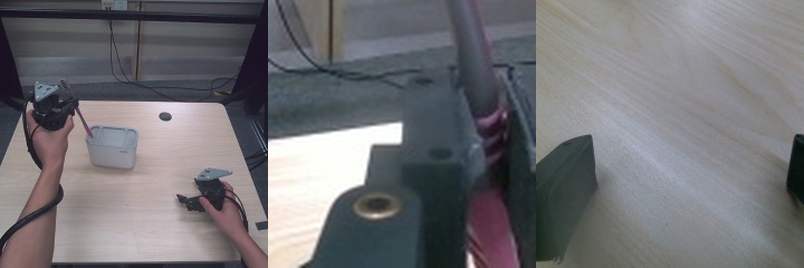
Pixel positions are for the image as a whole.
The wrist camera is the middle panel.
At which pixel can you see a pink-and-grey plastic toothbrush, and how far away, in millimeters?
(475,89), 96 millimeters

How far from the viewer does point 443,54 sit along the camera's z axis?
1.78m

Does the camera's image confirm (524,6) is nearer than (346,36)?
No

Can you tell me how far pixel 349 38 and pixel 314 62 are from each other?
126mm

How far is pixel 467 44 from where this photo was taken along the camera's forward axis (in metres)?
0.09

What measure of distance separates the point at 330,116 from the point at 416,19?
1.453ft

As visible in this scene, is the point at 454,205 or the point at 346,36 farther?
the point at 346,36

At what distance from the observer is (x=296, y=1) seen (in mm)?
1530

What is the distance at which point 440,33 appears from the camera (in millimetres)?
1795

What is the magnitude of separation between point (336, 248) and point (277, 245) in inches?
12.80

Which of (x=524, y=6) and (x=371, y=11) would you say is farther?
(x=524, y=6)

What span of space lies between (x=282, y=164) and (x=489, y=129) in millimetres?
349

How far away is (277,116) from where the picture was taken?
1.51 meters

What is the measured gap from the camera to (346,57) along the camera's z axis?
1708mm

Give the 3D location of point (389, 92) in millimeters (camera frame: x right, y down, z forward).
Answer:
(-32, -118, 1613)

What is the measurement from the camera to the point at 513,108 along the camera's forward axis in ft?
0.31

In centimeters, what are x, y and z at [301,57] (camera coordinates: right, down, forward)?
(-27.9, -21.6, 162.7)

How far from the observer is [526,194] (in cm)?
8.6
